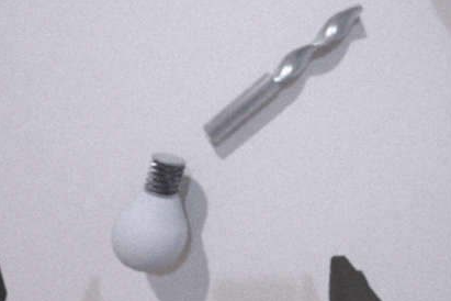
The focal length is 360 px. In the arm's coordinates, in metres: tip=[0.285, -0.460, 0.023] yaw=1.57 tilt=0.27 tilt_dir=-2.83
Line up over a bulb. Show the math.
Bulb: pixel (153, 219)
Where the gripper would land: (215, 206)
Offset right in the picture: about -0.022 m
Offset up in the picture: about 0.003 m
Picture right, in the arm's axes = (cos(yaw), sin(yaw)) = (cos(1.57), sin(1.57)) = (0.001, 1.000)
Picture up, in the arm's axes = (-sin(yaw), cos(yaw)) = (-1.000, 0.001)
Move = offset right * picture right + offset up * picture up = -0.022 * (0.001, 1.000) + 0.003 * (-1.000, 0.001) = (-0.003, -0.022) m
Goal = tip + move = (0.285, -0.460) + (-0.003, -0.022) = (0.282, -0.482) m
Length of the move = sqrt((-0.003)^2 + (-0.022)^2) = 0.022 m
Lined up before moving (within 0.02 m)? 0.022 >= 0.02, so no
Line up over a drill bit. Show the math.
Drill bit: pixel (281, 73)
Where the gripper would land: (215, 206)
Offset right in the picture: about 0.035 m
Offset up in the picture: about 0.068 m
Picture right, in the arm's axes = (cos(yaw), sin(yaw)) = (cos(1.57), sin(1.57)) = (0.001, 1.000)
Picture up, in the arm's axes = (-sin(yaw), cos(yaw)) = (-1.000, 0.001)
Move = offset right * picture right + offset up * picture up = 0.035 * (0.001, 1.000) + 0.068 * (-1.000, 0.001) = (-0.068, 0.035) m
Goal = tip + move = (0.285, -0.460) + (-0.068, 0.035) = (0.217, -0.425) m
Length of the move = sqrt((-0.068)^2 + 0.035^2) = 0.076 m
Lined up before moving (within 0.02 m)? 0.076 >= 0.02, so no
